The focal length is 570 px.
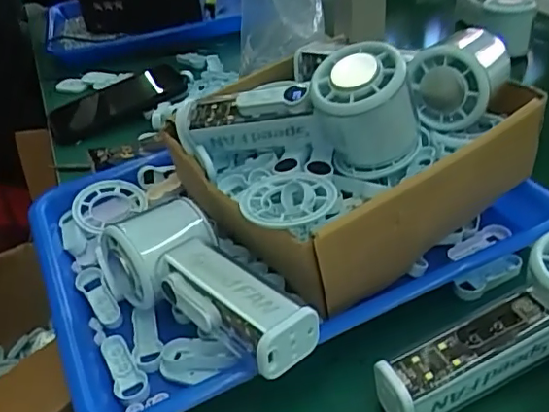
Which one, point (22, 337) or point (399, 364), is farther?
point (22, 337)

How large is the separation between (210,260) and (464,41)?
22.3 cm

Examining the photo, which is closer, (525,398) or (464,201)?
(525,398)

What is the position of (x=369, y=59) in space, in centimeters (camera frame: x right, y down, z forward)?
(5.5, -8.4, 32.6)

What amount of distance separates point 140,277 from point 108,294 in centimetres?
5.3

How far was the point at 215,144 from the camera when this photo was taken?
388mm

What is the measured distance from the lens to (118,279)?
39.2cm

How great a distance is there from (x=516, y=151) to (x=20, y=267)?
2.343ft

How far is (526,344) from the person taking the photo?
0.287 meters

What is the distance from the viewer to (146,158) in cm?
48.4

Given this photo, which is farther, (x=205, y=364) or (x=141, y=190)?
(x=141, y=190)

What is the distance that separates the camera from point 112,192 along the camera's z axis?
18.37 inches

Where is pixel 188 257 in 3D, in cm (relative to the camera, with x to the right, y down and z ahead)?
(-5.3, 3.1, 34.4)

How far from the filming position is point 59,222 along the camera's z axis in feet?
1.485

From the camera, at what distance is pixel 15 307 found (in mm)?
861

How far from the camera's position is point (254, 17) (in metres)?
0.628

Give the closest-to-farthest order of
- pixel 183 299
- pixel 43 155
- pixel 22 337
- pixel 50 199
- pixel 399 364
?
pixel 399 364 → pixel 183 299 → pixel 50 199 → pixel 43 155 → pixel 22 337

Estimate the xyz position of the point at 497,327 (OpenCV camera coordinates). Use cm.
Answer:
(11.5, 6.3, 29.2)

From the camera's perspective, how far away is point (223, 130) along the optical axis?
37.7 cm

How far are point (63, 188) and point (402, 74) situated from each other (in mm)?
292

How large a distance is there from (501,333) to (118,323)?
9.19 inches

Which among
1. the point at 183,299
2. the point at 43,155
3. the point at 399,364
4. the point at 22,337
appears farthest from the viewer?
the point at 22,337

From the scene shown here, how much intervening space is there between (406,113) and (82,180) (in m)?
0.268
